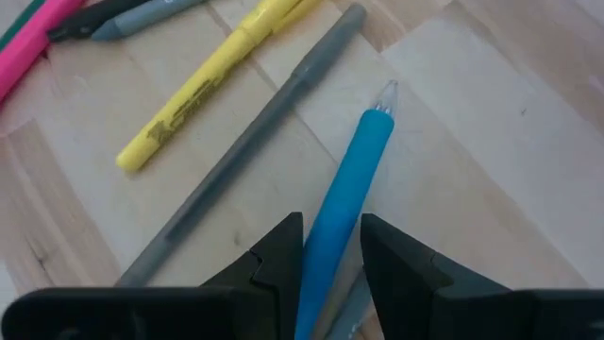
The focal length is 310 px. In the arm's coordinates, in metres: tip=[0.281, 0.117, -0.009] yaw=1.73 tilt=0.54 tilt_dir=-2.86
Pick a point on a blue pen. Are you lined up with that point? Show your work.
Blue pen: pixel (346, 193)
Spot straight below the gripper: (333, 224)
Error right in the picture ≈ 0.005 m
Error up in the picture ≈ 0.010 m
Picture right, in the arm's axes = (cos(yaw), sin(yaw)) = (cos(1.73), sin(1.73)) = (-0.159, 0.987)
Picture up, in the arm's axes = (-sin(yaw), cos(yaw)) = (-0.987, -0.159)
Move = error right · picture right + error up · picture up = 0.005 · (-0.159, 0.987) + 0.010 · (-0.987, -0.159) = (-0.011, 0.003) m
Goal = tip + move = (0.281, 0.117) + (-0.011, 0.003) = (0.270, 0.120) m
Distance to move = √((-0.011)² + 0.003²) = 0.011 m
Lined up (within 0.02 m)? 0.011 < 0.02, so yes
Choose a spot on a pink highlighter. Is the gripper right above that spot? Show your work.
Pink highlighter: pixel (25, 46)
Spot straight below the gripper: (333, 224)
Error right in the picture ≈ -0.136 m
Error up in the picture ≈ 0.079 m
Picture right, in the arm's axes = (cos(yaw), sin(yaw)) = (cos(1.73), sin(1.73)) = (-0.159, 0.987)
Picture up, in the arm's axes = (-sin(yaw), cos(yaw)) = (-0.987, -0.159)
Move = error right · picture right + error up · picture up = -0.136 · (-0.159, 0.987) + 0.079 · (-0.987, -0.159) = (-0.056, -0.147) m
Goal = tip + move = (0.281, 0.117) + (-0.056, -0.147) = (0.225, -0.030) m
Distance to move = √((-0.056)² + (-0.147)²) = 0.157 m
Lined up (within 0.02 m)? 0.157 ≥ 0.02, so no
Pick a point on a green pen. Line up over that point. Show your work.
Green pen: pixel (20, 23)
Spot straight below the gripper: (333, 224)
Error right in the picture ≈ -0.142 m
Error up in the picture ≈ 0.092 m
Picture right, in the arm's axes = (cos(yaw), sin(yaw)) = (cos(1.73), sin(1.73)) = (-0.159, 0.987)
Picture up, in the arm's axes = (-sin(yaw), cos(yaw)) = (-0.987, -0.159)
Move = error right · picture right + error up · picture up = -0.142 · (-0.159, 0.987) + 0.092 · (-0.987, -0.159) = (-0.068, -0.155) m
Goal = tip + move = (0.281, 0.117) + (-0.068, -0.155) = (0.213, -0.038) m
Distance to move = √((-0.068)² + (-0.155)²) = 0.169 m
Lined up before the move (within 0.02 m)? 0.169 ≥ 0.02, so no
